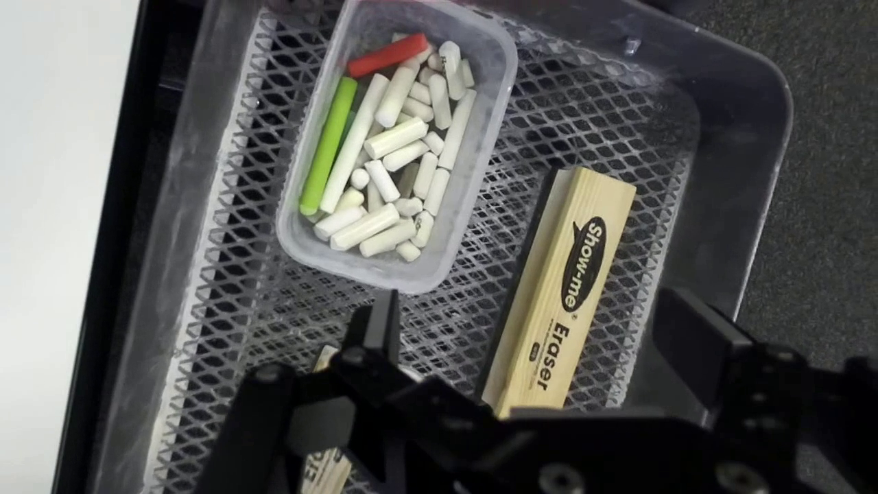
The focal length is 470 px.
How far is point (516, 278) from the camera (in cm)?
29.5
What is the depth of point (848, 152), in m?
1.11
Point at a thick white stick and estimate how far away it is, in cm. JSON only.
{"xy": [346, 160], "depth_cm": 25.2}
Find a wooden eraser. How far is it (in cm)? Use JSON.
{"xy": [592, 217], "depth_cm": 26.5}
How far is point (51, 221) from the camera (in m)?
0.17
